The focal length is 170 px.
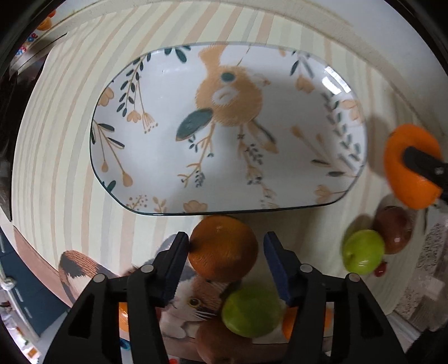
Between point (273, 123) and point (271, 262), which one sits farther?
point (273, 123)

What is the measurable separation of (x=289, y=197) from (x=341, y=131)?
0.10m

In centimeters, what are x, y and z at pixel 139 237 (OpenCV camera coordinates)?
(-8.9, 4.9, 15.6)

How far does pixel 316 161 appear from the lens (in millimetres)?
150

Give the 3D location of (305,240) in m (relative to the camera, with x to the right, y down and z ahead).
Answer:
(0.086, 0.054, 0.163)

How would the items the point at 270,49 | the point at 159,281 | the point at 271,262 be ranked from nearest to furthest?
the point at 159,281 → the point at 271,262 → the point at 270,49

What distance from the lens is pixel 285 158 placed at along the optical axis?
0.15 meters

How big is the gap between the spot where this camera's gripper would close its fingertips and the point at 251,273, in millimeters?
67

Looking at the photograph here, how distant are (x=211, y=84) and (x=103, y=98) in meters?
0.11

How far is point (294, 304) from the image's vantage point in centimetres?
6.4

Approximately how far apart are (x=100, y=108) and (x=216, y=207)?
0.15m

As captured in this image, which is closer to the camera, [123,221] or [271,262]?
[271,262]

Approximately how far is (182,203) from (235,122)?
8.4 centimetres

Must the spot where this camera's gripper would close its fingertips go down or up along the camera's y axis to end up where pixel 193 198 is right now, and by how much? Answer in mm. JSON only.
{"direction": "up", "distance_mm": 28}

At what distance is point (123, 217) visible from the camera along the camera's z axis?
15.4cm

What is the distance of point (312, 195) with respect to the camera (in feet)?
0.46

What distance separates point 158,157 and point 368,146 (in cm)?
24.9

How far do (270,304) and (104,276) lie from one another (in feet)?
0.45

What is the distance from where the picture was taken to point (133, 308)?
4.8 cm

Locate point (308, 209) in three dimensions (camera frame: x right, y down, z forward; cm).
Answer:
(8.6, 2.0, 16.1)

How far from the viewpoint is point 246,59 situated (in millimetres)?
131

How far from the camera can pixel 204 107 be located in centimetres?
14.3

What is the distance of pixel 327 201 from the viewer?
134mm

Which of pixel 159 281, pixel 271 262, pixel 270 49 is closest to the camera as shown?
pixel 159 281

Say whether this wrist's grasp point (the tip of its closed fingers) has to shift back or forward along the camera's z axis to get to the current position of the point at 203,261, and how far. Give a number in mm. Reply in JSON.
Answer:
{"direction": "back", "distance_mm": 18}

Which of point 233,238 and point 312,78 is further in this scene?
point 312,78

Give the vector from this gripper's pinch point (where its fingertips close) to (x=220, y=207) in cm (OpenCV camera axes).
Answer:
(-0.3, -2.1, 0.1)
